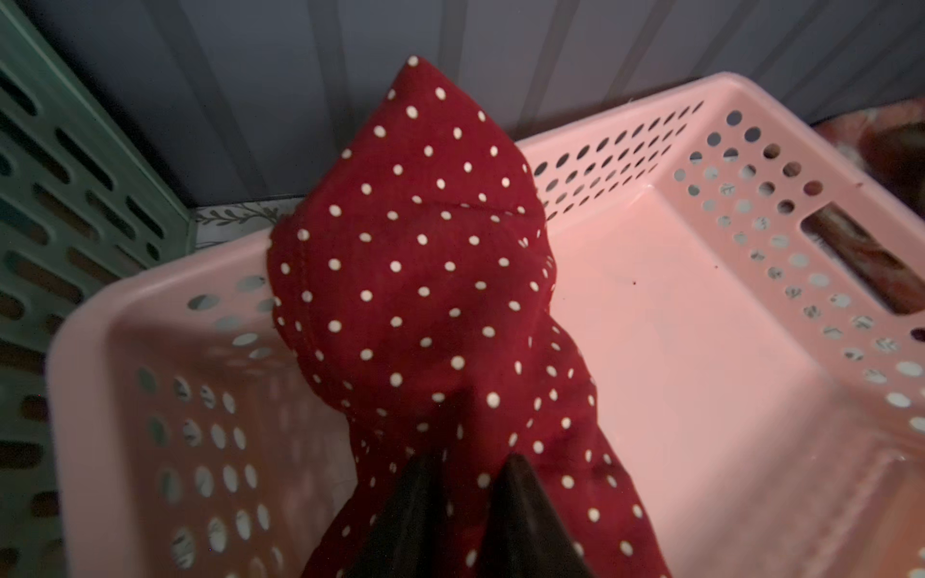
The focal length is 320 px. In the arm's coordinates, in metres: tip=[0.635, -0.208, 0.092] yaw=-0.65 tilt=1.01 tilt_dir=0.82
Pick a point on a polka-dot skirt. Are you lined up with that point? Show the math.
Polka-dot skirt: at (425, 280)
Going straight down, the gripper lands at: (437, 479)
Offset right in the image ≈ -0.015 m
Offset up in the image ≈ 0.044 m
Image right, in the arm's axes = (cos(yaw), sin(yaw)) = (cos(-0.65), sin(-0.65)) = (0.796, -0.605)
Image up, in the arm's axes = (-sin(yaw), cos(yaw)) = (0.605, 0.796)
Move = offset right × image right + offset up × image up = -0.015 × (0.796, -0.605) + 0.044 × (0.605, 0.796) = (0.015, 0.044) m
Target = tip + move = (0.635, -0.208) + (0.015, 0.044) = (0.650, -0.164) m
Distance to move = √(0.015² + 0.044²) = 0.046 m
Lined up (within 0.02 m)? 0.046 ≥ 0.02, so no
